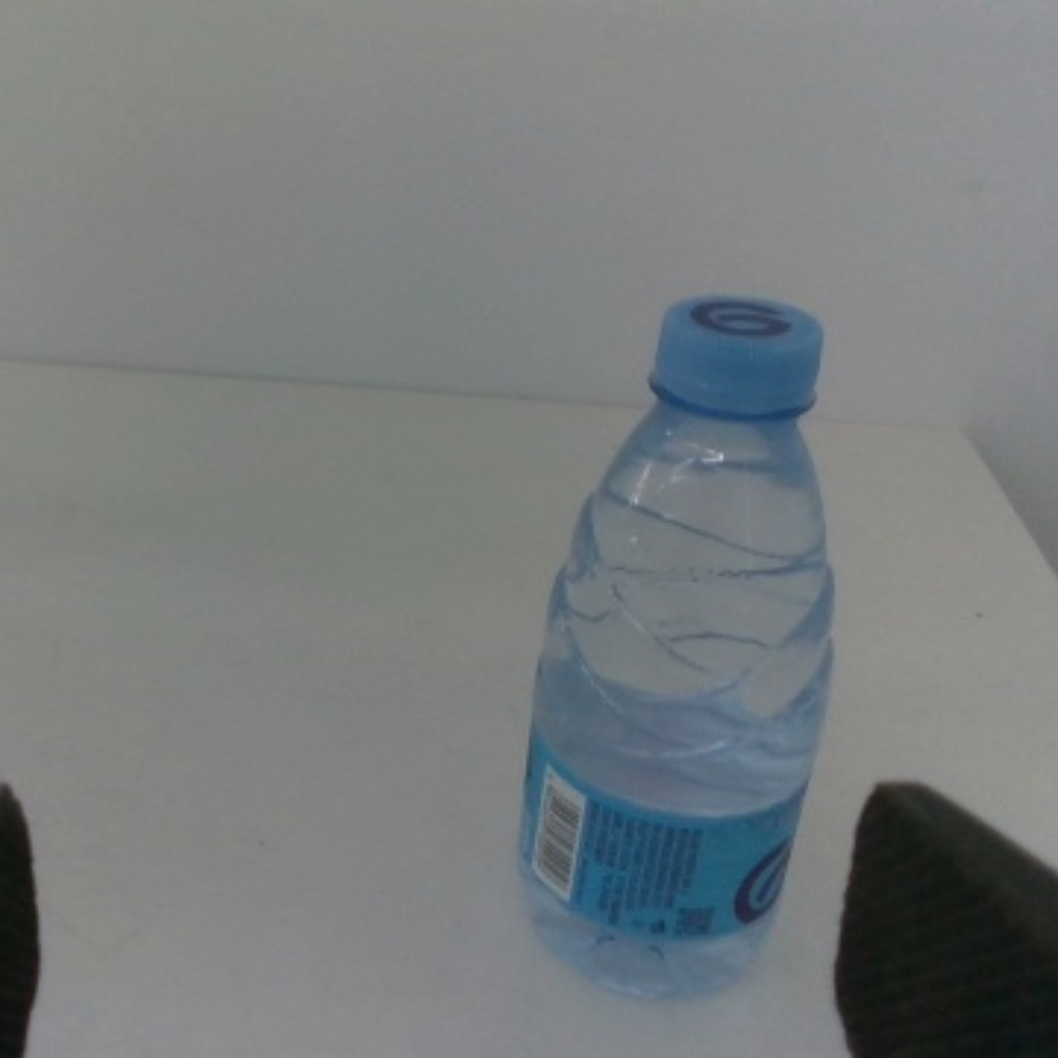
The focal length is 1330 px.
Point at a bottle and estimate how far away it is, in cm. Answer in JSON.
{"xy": [686, 656], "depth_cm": 26.6}
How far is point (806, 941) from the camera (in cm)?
33.0
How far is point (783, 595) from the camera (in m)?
0.263
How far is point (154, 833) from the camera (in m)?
0.357
